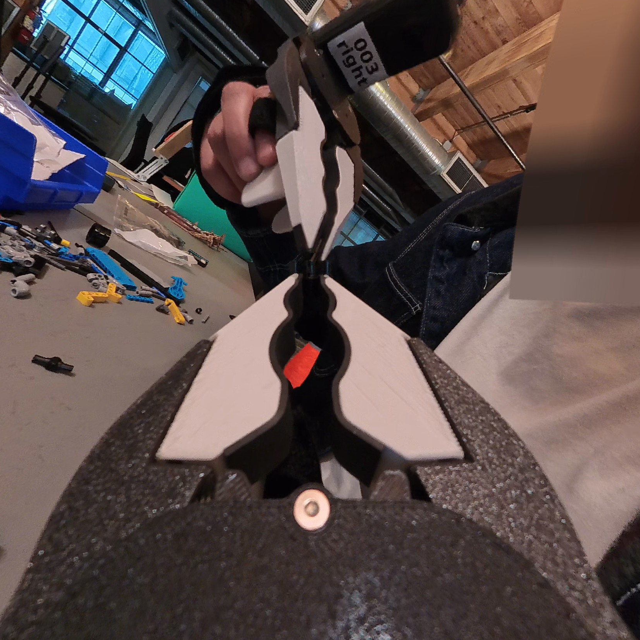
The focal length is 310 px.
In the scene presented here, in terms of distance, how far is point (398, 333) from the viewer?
3.84 inches

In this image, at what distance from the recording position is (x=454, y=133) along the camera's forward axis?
156.45 inches

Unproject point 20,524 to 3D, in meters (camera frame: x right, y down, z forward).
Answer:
(-0.134, 0.091, 0.143)

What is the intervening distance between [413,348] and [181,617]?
0.242 ft

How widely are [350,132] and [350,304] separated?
0.169 meters

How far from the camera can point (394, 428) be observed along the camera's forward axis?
70mm

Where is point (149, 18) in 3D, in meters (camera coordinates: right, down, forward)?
(-2.538, -4.519, 4.445)

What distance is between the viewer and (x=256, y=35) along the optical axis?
4351mm

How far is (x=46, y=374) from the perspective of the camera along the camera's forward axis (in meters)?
0.217

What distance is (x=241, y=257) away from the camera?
1.418 metres

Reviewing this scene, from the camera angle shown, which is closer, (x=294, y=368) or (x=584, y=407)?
(x=584, y=407)

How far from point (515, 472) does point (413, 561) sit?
0.029m

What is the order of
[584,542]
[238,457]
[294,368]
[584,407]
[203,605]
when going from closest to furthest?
[203,605] < [238,457] < [584,542] < [584,407] < [294,368]

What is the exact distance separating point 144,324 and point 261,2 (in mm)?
3994

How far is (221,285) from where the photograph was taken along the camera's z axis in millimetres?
743

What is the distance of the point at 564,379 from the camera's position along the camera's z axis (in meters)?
0.217

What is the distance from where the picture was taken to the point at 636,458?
0.565 feet

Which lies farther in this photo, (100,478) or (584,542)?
(584,542)

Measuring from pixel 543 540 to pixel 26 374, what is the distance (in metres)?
0.277

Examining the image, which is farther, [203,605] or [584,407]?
[584,407]

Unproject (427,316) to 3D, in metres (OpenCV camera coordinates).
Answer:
(0.096, -0.004, 0.280)

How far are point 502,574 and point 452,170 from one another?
4277mm

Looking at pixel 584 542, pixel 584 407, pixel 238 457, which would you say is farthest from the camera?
pixel 584 407
